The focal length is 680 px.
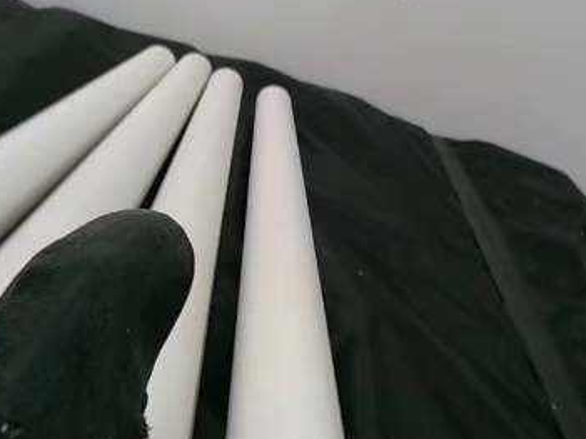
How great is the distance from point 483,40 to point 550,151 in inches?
4.62

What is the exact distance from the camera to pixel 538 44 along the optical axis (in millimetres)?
528

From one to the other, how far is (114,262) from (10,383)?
2.2 centimetres

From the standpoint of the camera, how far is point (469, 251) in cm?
37.8

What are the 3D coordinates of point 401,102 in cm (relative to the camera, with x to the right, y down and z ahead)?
(9.1, -9.9, 56.3)

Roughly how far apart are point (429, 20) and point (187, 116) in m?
0.233

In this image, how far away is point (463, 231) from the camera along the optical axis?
397 mm

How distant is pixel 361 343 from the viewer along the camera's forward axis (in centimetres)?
27.2

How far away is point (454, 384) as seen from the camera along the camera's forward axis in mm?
268

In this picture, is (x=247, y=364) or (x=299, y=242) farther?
(x=299, y=242)

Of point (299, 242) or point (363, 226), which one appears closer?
point (299, 242)

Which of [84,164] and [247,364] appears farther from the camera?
[84,164]

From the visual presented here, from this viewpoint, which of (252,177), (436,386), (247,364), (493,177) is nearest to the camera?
(247,364)

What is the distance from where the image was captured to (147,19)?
54.0 centimetres

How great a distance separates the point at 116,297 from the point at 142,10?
0.503m

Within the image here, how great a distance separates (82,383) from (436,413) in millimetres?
204

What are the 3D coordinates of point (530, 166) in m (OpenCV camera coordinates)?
(0.190, -0.044, 0.535)

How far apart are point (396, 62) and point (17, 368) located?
20.31 inches

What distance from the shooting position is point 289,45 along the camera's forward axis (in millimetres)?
545

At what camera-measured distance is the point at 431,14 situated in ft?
1.717

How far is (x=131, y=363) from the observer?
79 millimetres

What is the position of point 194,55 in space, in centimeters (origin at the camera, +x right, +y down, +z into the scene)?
(-7.2, -12.0, 48.7)

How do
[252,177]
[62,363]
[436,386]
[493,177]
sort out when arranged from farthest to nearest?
[493,177] → [252,177] → [436,386] → [62,363]
